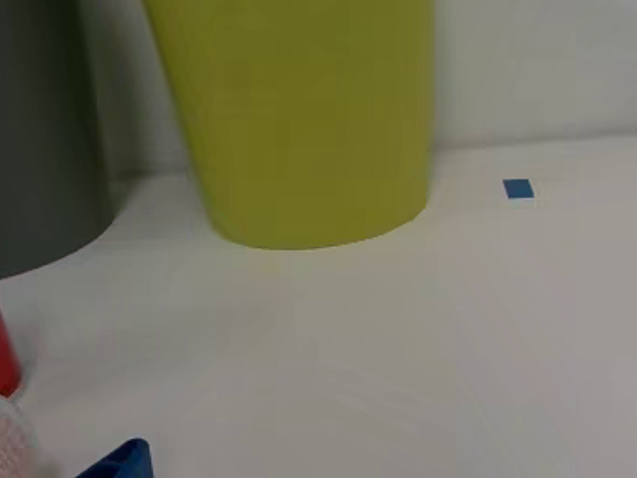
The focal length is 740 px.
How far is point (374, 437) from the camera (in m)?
0.30
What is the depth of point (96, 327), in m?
0.39
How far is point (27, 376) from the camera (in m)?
0.35
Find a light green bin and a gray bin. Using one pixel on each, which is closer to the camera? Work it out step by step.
Light green bin: at (294, 21), depth ≈ 39.8 cm
Gray bin: at (42, 174), depth ≈ 45.3 cm
Compare the depths: 39.8 < 45.3
Closer: light green bin
